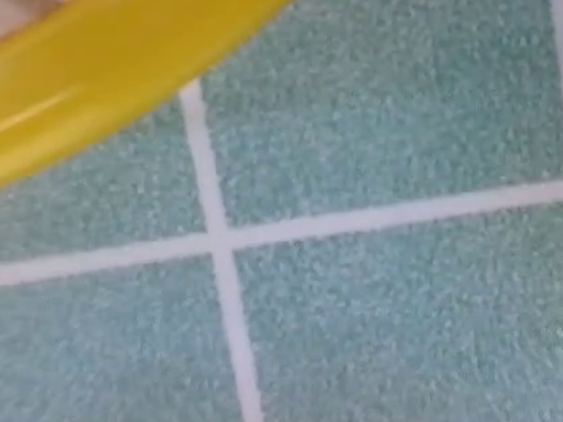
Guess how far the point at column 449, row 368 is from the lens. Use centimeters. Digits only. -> 16.5
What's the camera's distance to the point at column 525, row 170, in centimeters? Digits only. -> 15.7
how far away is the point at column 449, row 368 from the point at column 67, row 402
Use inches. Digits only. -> 2.0
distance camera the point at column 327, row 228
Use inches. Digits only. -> 6.4
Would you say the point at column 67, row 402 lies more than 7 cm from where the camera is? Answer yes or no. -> yes
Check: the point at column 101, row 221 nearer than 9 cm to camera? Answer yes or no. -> no
